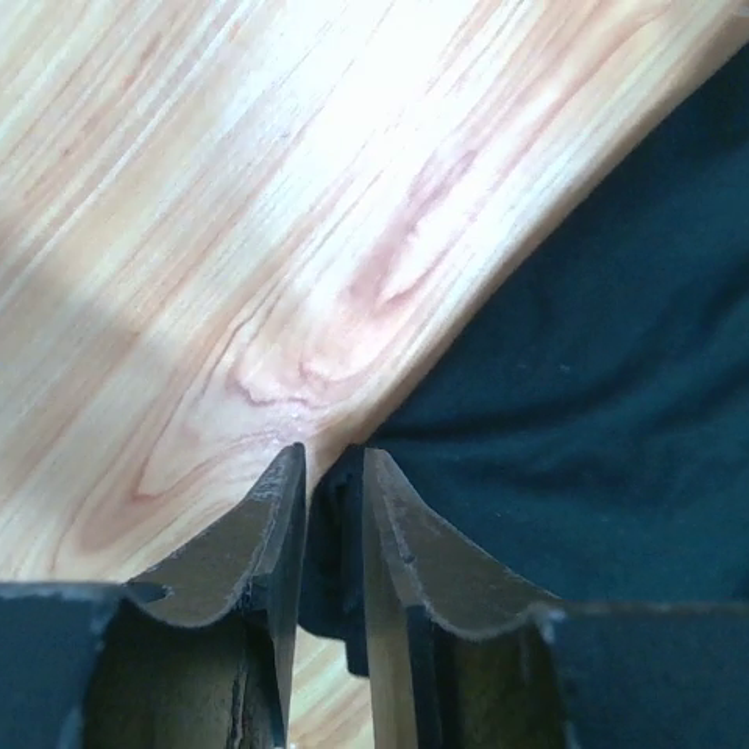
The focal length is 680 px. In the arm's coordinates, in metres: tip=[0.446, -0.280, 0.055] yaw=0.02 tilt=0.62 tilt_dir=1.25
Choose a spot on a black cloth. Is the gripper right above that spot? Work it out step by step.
Black cloth: pixel (656, 414)
Spot straight below the gripper: (299, 398)
Offset right in the picture ≈ 0.117 m
Offset up in the picture ≈ -0.012 m
Picture right, in the arm's axes = (cos(yaw), sin(yaw)) = (cos(0.02), sin(0.02)) = (1.000, 0.020)
Picture up, in the arm's axes = (-sin(yaw), cos(yaw)) = (-0.020, 1.000)
Move = offset right · picture right + offset up · picture up = 0.117 · (1.000, 0.020) + (-0.012) · (-0.020, 1.000) = (0.117, -0.010) m
Goal = tip + move = (0.446, -0.280) + (0.117, -0.010) = (0.563, -0.290) m
Distance to move = √(0.117² + (-0.010)²) = 0.117 m
Lined up (within 0.02 m)? 0.117 ≥ 0.02, so no
